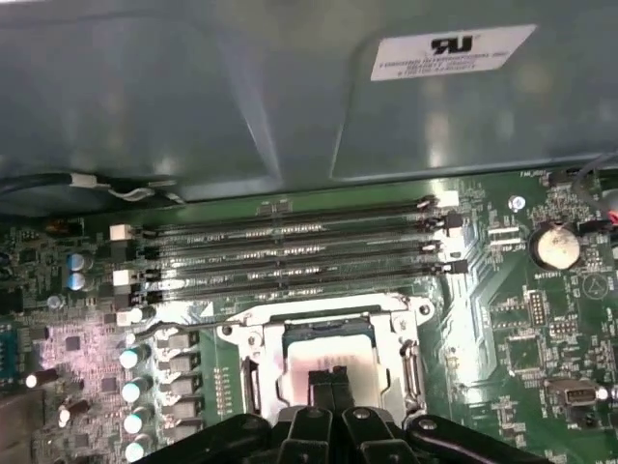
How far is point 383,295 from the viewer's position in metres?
0.181

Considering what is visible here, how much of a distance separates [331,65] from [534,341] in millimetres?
169

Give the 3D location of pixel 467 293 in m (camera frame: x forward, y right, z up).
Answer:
(0.183, 0.077, -0.028)

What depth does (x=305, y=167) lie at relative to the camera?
0.155 m

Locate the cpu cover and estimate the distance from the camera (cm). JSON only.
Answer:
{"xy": [380, 336], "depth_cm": 17.5}

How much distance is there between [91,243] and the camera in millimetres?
186

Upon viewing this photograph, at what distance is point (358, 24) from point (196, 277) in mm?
143

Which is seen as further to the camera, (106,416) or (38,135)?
(106,416)

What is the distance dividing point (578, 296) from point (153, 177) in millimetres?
203

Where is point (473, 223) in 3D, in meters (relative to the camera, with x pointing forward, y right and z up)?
(0.187, 0.081, 0.006)

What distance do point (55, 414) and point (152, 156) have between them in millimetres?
138

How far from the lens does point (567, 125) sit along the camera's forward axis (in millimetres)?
135

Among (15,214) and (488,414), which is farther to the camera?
(488,414)

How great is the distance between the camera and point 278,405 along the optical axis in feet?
0.561

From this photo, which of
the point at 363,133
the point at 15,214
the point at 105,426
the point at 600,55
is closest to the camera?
the point at 600,55

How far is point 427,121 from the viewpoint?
0.117 meters

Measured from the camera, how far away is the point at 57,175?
0.449 feet

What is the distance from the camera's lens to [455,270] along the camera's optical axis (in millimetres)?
168
